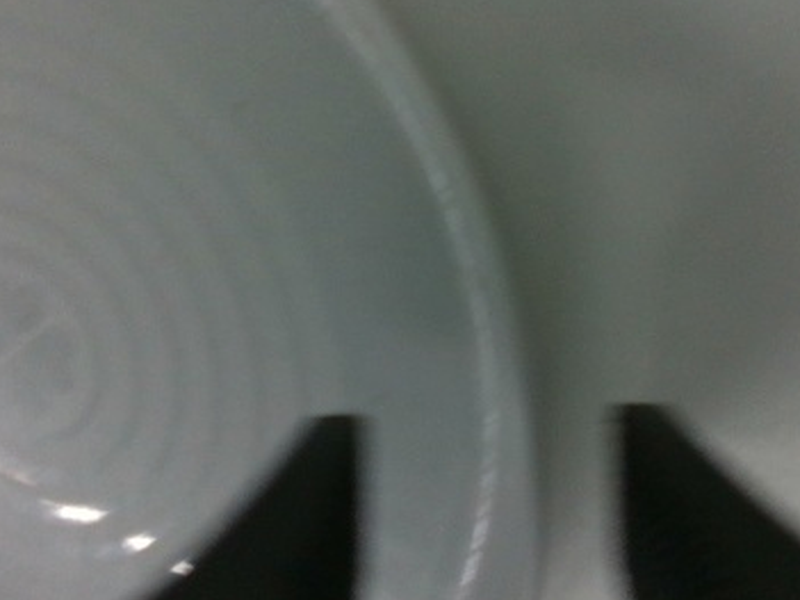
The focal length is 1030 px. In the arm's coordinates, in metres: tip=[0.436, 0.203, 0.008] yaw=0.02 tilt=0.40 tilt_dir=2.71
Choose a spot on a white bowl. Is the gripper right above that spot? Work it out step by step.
White bowl: pixel (108, 247)
Going straight down, the gripper lands at: (544, 481)
Offset right in the picture ~ -0.063 m
Offset up in the picture ~ 0.027 m
Picture right, in the arm's axes = (cos(yaw), sin(yaw)) = (cos(0.02), sin(0.02)) = (1.000, 0.020)
Picture up, in the arm's axes = (-sin(yaw), cos(yaw)) = (-0.020, 1.000)
Move = offset right * picture right + offset up * picture up = -0.063 * (1.000, 0.020) + 0.027 * (-0.020, 1.000) = (-0.064, 0.026) m
Goal = tip + move = (0.436, 0.203) + (-0.064, 0.026) = (0.372, 0.229) m
Distance to move = sqrt((-0.064)**2 + 0.026**2) = 0.069 m
Lined up (within 0.02 m)? 0.069 >= 0.02, so no
